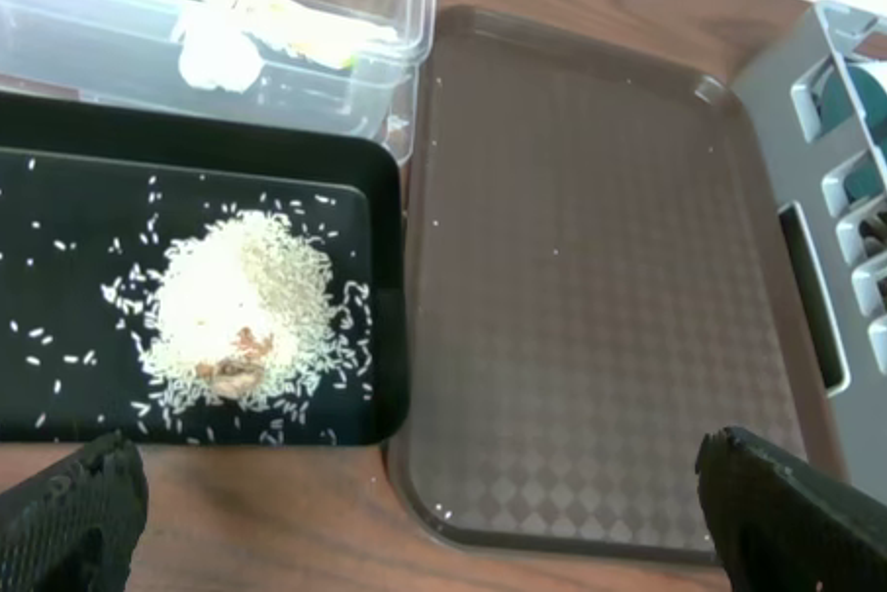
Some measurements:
the brown tray at (611, 334) fingertip range	348 millimeters
